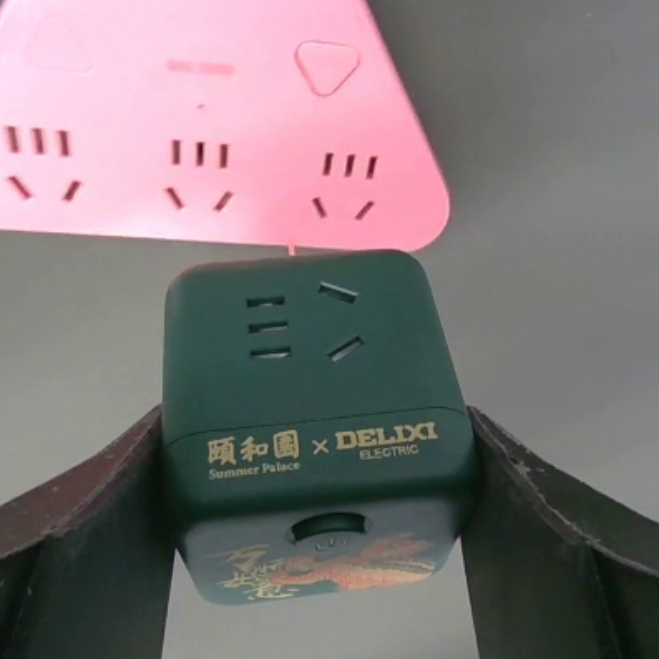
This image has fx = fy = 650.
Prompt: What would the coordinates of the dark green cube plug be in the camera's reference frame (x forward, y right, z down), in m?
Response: 0.114, -0.004, 0.021

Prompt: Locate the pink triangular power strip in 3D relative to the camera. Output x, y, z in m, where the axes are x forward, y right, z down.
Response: 0.164, -0.038, -0.064

